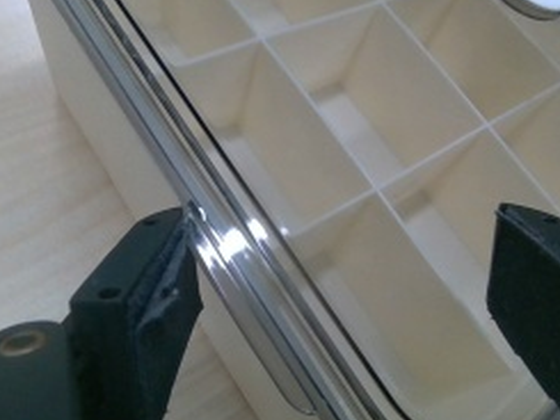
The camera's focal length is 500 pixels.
distance the surface at (309,181) to the surface at (232,5): 66 mm.
true distance the surface at (547,208) to the surface at (552,174): 62 mm.
the surface at (220,10) depth value: 175 mm.
the surface at (273,94) rearward offset from the surface at (129,343): 105 mm.
less depth (the surface at (232,5) vs the surface at (552,174)): The surface at (232,5).
